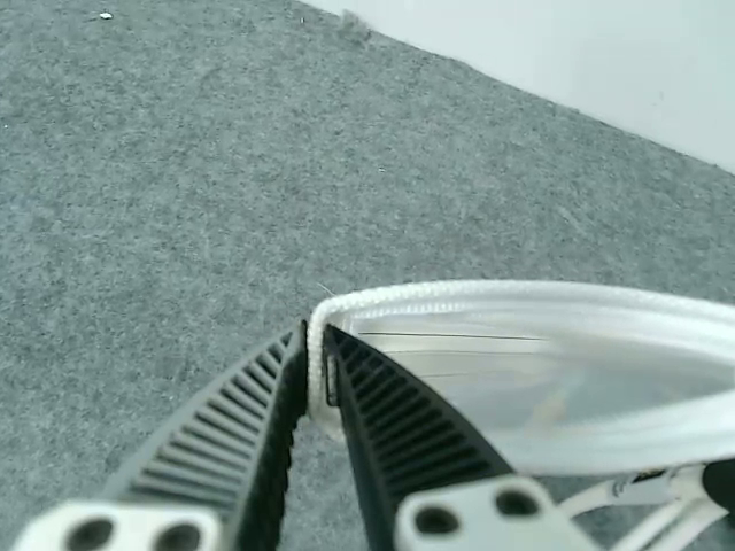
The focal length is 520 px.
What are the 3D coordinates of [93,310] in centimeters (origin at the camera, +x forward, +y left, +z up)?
(29.7, 15.5, -1.7)

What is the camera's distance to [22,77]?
0.372 m

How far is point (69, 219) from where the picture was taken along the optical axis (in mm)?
323

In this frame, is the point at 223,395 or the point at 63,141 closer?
the point at 223,395

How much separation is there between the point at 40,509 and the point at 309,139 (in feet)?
0.903

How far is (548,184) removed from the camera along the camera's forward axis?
0.383m

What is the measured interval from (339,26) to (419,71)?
8.3cm

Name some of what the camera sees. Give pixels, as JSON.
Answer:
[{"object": "pouch", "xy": [540, 380]}]

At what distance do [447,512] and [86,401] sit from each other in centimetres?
25.7

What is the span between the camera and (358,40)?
1.439ft

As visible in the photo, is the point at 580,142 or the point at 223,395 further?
the point at 580,142

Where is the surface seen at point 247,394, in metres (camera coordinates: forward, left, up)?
(0.108, 0.025, -0.024)

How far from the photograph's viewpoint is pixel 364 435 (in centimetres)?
9.8

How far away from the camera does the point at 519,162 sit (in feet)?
1.284

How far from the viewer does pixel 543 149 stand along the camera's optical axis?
39.9 cm

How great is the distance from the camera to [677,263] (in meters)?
0.358

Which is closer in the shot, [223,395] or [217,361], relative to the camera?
[223,395]
